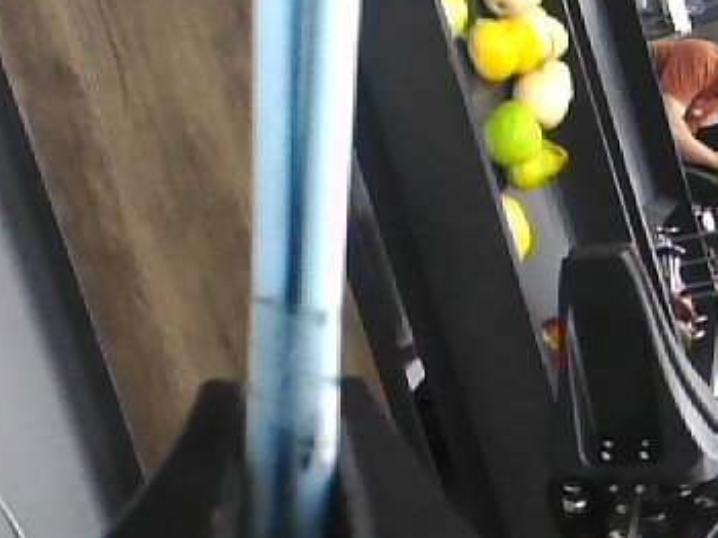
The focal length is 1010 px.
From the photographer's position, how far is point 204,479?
9.2 centimetres

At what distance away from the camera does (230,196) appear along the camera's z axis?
1.209 meters

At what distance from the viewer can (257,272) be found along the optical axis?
97 mm

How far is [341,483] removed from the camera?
0.323 feet

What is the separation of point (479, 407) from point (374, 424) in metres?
0.905

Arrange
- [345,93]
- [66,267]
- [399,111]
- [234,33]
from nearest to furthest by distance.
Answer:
[345,93], [399,111], [234,33], [66,267]

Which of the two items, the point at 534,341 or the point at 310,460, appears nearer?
the point at 310,460

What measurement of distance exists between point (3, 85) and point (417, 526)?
1.352 metres

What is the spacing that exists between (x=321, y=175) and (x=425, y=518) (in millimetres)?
31

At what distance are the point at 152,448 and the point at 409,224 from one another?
1.947 ft

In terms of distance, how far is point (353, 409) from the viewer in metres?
0.110

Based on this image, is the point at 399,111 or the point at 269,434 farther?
the point at 399,111

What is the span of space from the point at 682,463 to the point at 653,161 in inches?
82.51

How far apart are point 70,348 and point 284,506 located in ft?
4.624

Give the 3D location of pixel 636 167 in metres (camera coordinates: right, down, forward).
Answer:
(0.584, -0.217, 2.175)

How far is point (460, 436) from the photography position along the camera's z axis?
1006 millimetres

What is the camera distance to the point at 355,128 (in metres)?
0.926

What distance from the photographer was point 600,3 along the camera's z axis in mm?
2314

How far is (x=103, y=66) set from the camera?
4.036 ft

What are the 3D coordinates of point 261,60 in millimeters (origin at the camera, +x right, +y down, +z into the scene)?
(-9, -19, 91)

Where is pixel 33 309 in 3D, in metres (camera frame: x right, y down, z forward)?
(-0.467, 0.058, 1.435)

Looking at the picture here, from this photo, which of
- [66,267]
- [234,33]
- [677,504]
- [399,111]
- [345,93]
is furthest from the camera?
[66,267]

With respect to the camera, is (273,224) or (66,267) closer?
(273,224)
